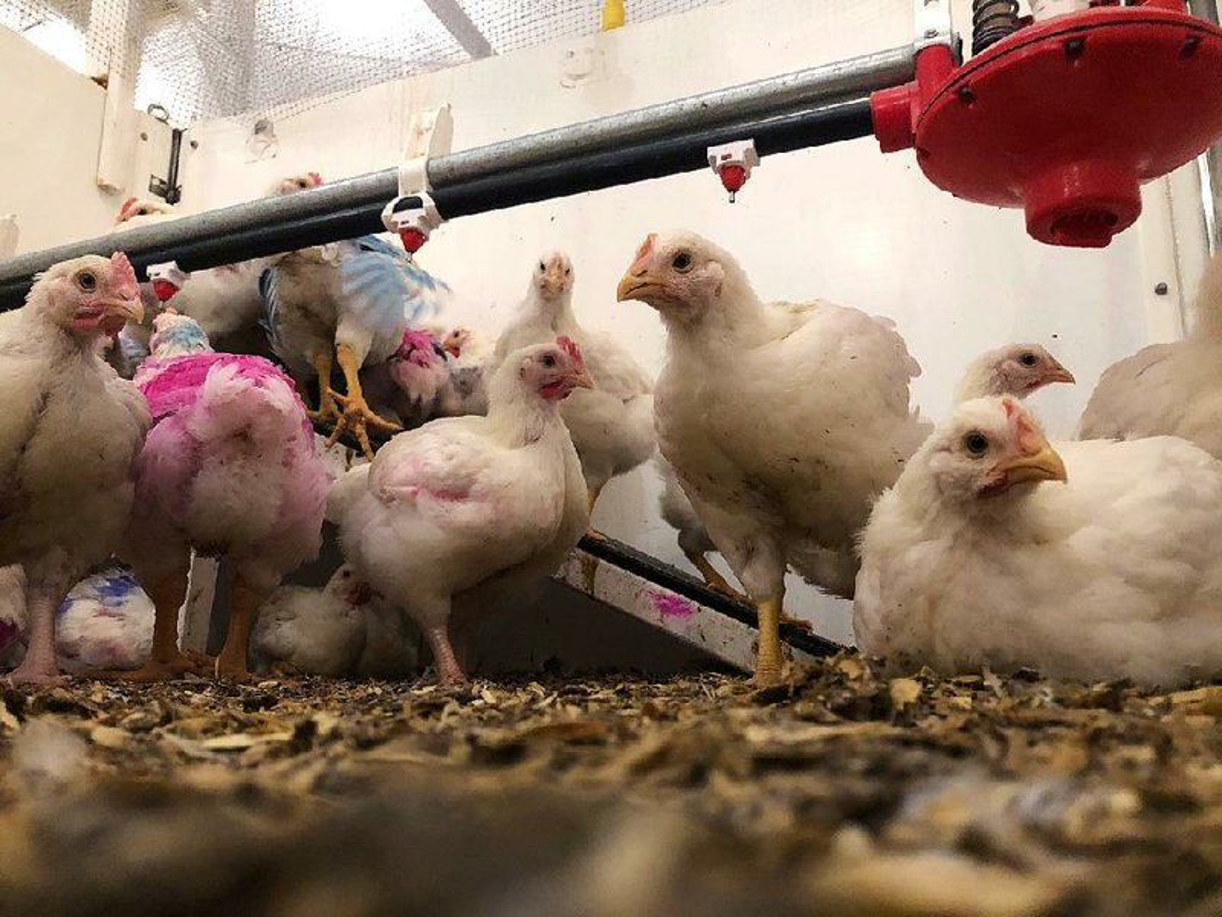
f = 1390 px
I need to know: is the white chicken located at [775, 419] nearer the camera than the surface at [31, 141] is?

yes

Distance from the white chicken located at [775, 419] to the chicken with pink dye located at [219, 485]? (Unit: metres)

Approximately 0.436 m.

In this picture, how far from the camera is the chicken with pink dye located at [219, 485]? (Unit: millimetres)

Around 1094 mm.

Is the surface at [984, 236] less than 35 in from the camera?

no

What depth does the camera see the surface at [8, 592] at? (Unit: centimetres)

Maybe 125.9 cm.

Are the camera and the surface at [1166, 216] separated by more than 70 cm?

yes

